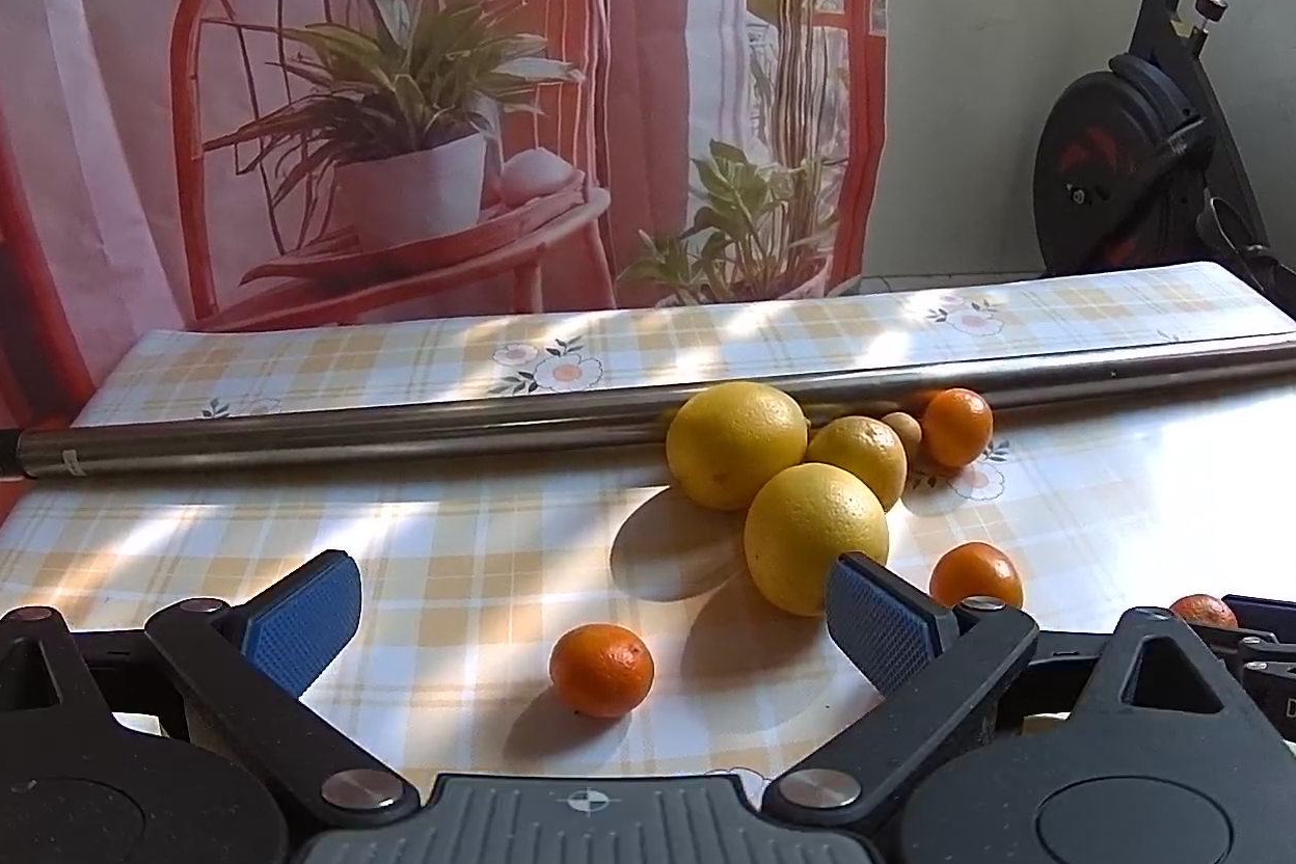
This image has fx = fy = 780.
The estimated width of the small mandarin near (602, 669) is 3.5 cm.
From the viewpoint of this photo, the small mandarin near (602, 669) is 23.6 cm away.
